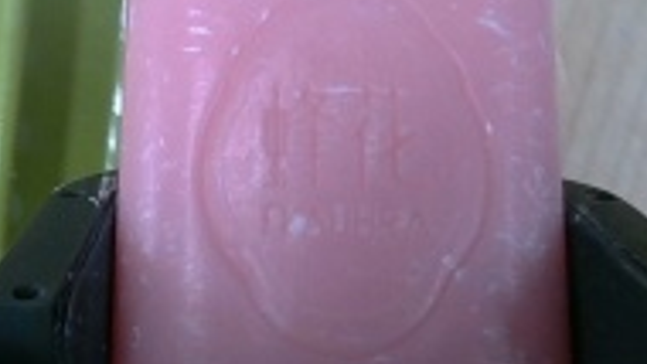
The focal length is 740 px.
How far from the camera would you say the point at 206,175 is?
0.073 metres

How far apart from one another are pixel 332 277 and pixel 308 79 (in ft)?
0.065

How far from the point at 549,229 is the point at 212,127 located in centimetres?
3.6

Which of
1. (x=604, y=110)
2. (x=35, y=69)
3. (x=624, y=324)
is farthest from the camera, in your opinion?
(x=604, y=110)

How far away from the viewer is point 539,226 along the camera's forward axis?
78mm

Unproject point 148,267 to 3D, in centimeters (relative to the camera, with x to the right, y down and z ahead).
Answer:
(-1.8, 0.9, 7.3)

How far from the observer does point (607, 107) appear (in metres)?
0.164

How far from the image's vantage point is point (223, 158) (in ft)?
0.241

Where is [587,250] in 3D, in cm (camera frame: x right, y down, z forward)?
(2.7, 0.7, 7.8)

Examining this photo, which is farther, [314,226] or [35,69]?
[35,69]

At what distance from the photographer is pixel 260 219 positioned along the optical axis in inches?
2.85

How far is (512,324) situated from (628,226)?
0.017 metres

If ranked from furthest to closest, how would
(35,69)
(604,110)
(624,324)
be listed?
(604,110), (35,69), (624,324)

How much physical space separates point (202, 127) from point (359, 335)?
2.6cm

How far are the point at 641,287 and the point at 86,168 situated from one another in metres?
0.109

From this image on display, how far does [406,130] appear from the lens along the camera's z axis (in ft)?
0.250

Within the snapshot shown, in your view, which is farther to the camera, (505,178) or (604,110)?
(604,110)

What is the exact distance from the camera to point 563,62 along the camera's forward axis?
16.3 cm

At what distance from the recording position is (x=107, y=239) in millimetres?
77

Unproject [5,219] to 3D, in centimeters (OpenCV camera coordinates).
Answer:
(-5.6, 0.7, 12.6)

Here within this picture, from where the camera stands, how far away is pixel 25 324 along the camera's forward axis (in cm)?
6.3

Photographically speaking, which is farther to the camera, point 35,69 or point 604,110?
point 604,110
